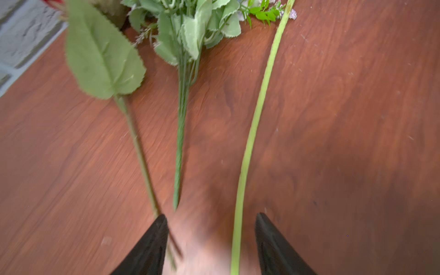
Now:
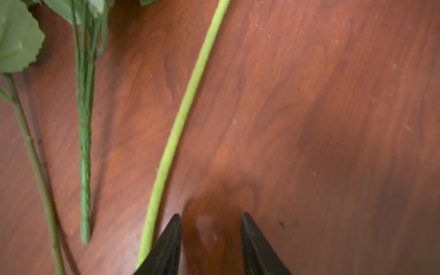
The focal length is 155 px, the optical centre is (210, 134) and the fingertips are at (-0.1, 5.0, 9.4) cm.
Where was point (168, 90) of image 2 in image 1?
[228, 107]
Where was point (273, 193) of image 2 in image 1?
[307, 181]
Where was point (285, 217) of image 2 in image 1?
[317, 198]
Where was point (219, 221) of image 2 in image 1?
[268, 199]
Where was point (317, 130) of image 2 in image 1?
[339, 138]
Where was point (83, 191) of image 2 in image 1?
[177, 172]
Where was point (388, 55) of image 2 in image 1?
[393, 83]
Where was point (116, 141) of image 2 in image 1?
[192, 141]
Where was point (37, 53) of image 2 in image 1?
[141, 81]
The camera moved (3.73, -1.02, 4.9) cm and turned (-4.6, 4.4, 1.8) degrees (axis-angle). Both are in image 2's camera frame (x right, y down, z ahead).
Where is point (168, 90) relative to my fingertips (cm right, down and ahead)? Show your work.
Match in image 1: (228, 107)
Lens distortion: small
Corrected for the turn = (228, 107) rotated by (4.6, -4.4, -1.8) degrees = (215, 94)
Shift in x = 215 - 168 = 47 px
Pixels from centre = 215 - 210 = 5 px
Depth = (focal length · move right - pixels from centre · move ahead) / shift = (155 · 3.73 - 5 · 4.9) / 47 = (578.15 - 24.5) / 47 = 553.65 / 47 = 11.8 cm
Right of the camera ≈ -3.2 cm
Down from the camera ≈ -3.1 cm
Offset = (right, down, depth) - fingertips = (-3.2, -3.1, 11.8) - (-0.1, 5.0, 9.4) = (-3.1, -8.1, 2.4) cm
Between the fingers? no
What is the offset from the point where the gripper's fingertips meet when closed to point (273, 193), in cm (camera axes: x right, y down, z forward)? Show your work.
Match in image 1: (307, 181)
Lens distortion: small
Corrected for the turn = (307, 181) rotated by (4.6, -4.4, -1.8) degrees = (291, 163)
Shift in y = 163 - 193 = -30 px
Pixels from centre = 163 - 134 = 29 px
Depth = (focal length · move down - pixels from centre · move ahead) / shift = (155 · (-1.02) - 29 · 4.9) / (-30) = (-158.1 - 142.1) / (-30) = -300.2 / (-30) = 10.0 cm
Right of the camera ≈ 4.1 cm
Down from the camera ≈ 3.6 cm
Offset = (right, down, depth) - fingertips = (4.1, 3.6, 10.0) - (-0.1, 5.0, 9.4) = (4.2, -1.4, 0.6) cm
Between the fingers? maybe
